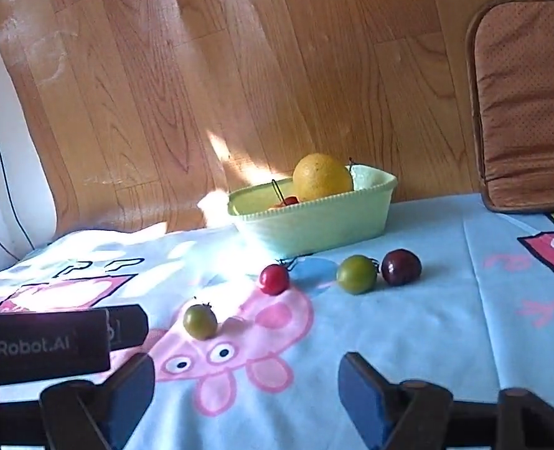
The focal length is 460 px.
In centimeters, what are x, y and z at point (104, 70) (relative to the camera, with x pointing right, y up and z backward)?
(-26.1, 24.2, -65.3)

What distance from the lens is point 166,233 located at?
2.239 feet

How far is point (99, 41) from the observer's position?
63.5 cm

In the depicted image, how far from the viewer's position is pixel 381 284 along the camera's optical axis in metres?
0.351

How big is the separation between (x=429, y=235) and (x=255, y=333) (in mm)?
201

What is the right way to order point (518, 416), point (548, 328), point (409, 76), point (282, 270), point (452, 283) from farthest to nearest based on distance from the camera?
1. point (409, 76)
2. point (282, 270)
3. point (452, 283)
4. point (548, 328)
5. point (518, 416)

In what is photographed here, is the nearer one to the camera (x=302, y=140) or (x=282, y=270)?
(x=282, y=270)

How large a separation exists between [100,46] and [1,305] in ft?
1.331

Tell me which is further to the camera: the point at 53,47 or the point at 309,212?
the point at 53,47

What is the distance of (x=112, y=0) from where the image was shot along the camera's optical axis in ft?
1.980

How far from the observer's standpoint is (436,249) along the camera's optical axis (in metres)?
0.390

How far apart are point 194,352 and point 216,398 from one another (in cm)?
6.5

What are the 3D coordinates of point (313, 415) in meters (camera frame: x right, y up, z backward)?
(0.020, -0.099, -0.229)

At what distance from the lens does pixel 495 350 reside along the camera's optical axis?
0.236 meters

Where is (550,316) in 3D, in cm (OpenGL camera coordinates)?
(17.1, -5.4, -24.9)

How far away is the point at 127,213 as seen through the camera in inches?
28.94

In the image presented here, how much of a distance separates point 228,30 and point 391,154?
0.269 metres

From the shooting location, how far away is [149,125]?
2.212 feet

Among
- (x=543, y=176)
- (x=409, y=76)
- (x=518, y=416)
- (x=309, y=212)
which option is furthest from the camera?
(x=409, y=76)

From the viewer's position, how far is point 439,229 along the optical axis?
437mm

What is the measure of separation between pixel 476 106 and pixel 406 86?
0.301 feet

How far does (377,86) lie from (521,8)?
0.709ft

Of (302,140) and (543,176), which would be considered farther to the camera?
(302,140)
